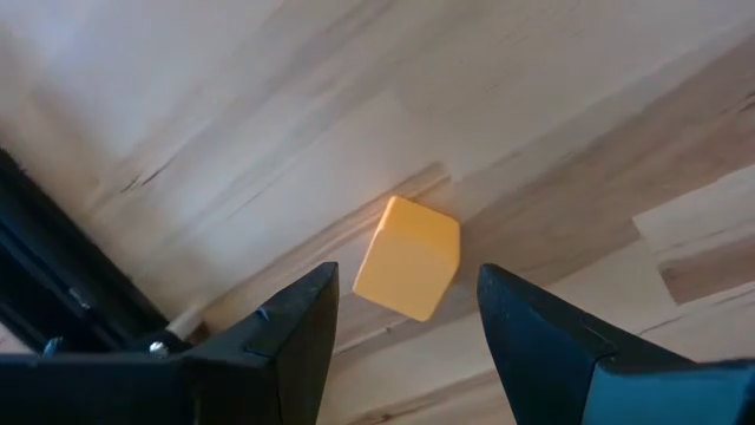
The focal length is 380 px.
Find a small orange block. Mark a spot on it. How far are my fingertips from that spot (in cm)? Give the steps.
Where the fingertips would meet: at (415, 282), depth ~ 11.0 cm
Small orange block: at (409, 265), depth ~ 12.4 cm
Ahead = object depth - fingertip depth = 12.4 - 11.0 = 1.4 cm
Right of the fingertips ~ 0.0 cm
Down from the fingertips ~ -0.3 cm
Distance = sqrt(ahead**2 + right**2 + down**2) = sqrt(1.4**2 + 0.0**2 + (-0.3)**2) = 1.4 cm
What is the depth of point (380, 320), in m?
0.172
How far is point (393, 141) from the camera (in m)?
0.137
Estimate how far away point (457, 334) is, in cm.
16.6
